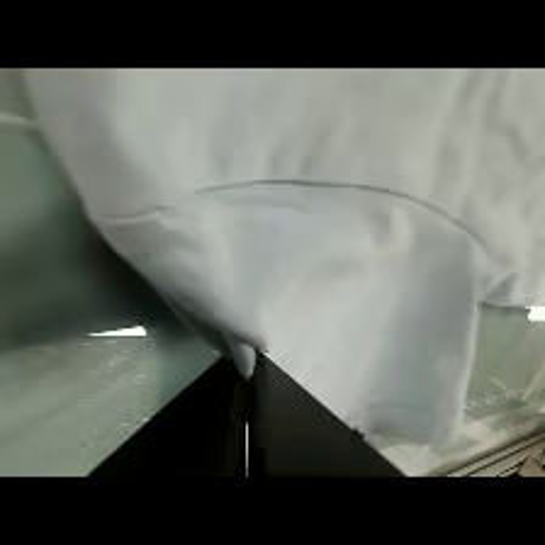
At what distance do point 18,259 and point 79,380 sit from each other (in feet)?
0.139

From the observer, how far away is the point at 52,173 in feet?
0.403

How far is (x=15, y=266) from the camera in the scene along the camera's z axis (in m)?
0.129

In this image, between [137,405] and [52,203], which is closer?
[52,203]

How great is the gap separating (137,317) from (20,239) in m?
0.041

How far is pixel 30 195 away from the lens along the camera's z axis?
0.402 ft

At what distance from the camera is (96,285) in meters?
0.144

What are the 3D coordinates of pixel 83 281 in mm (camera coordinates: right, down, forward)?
(-41, 0, 141)

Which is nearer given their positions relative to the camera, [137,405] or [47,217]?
[47,217]

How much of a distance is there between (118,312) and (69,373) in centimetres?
2.1

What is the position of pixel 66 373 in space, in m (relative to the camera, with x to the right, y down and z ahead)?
(-0.049, 0.024, 0.153)

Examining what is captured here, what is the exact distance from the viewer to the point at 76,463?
0.564 ft

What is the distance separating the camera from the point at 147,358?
0.168m

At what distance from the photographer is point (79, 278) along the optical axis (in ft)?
0.459

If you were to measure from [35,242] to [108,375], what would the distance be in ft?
0.160

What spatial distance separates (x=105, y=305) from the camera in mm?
149

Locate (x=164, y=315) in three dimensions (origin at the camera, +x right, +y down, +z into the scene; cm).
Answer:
(-2.5, 0.9, 16.3)

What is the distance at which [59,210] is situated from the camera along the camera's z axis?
0.420 ft

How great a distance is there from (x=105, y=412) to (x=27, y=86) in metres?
0.095

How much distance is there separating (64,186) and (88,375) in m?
0.056

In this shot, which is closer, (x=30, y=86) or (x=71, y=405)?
(x=30, y=86)
